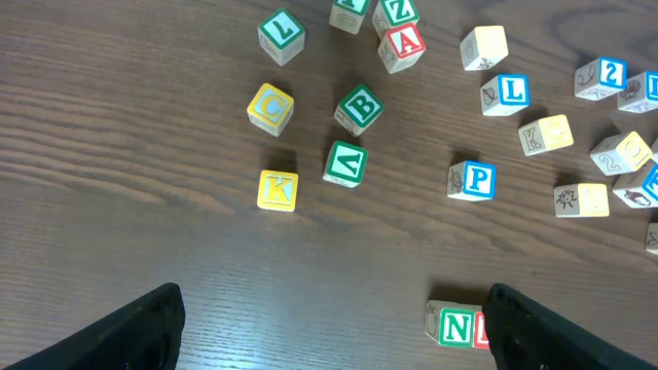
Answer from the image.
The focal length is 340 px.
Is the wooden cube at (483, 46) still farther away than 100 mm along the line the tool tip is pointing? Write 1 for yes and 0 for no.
1
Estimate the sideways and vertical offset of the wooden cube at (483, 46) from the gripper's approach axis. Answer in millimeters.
right 142 mm / up 52 mm
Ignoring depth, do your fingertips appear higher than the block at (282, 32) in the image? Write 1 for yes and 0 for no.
0
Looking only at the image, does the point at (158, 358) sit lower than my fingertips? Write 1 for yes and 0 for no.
1
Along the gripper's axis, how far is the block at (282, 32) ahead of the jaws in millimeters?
~244 mm
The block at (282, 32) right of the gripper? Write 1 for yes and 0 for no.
0
